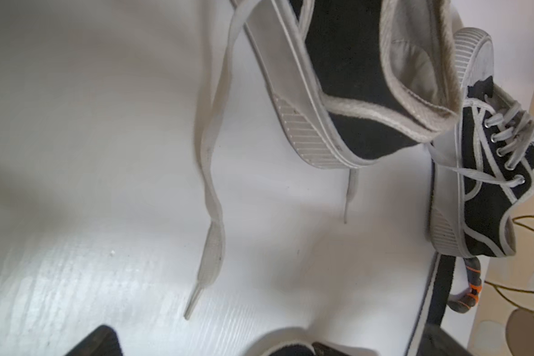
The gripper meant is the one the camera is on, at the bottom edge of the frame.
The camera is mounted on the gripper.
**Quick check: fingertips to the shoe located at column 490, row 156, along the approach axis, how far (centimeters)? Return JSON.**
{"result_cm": 20.9}

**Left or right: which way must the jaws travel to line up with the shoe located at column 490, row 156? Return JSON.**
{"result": "right"}

